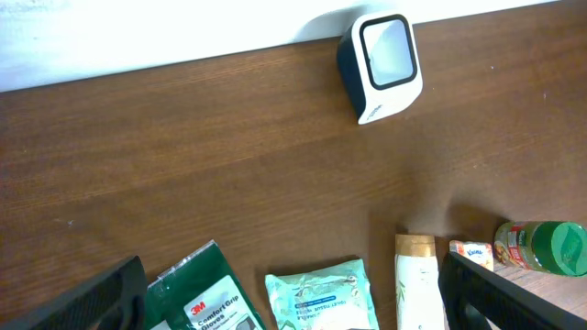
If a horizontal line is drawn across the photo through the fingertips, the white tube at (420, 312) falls below it.
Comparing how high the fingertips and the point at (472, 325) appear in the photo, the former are higher.
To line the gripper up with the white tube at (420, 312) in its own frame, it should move 15.2 centimetres right and 24.3 centimetres down.
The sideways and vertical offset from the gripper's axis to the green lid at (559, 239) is 32.3 centimetres right and 16.7 centimetres down.
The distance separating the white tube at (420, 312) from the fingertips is 33.4 centimetres.
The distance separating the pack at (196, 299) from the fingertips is 28.7 centimetres.
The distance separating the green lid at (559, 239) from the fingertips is 42.1 centimetres.
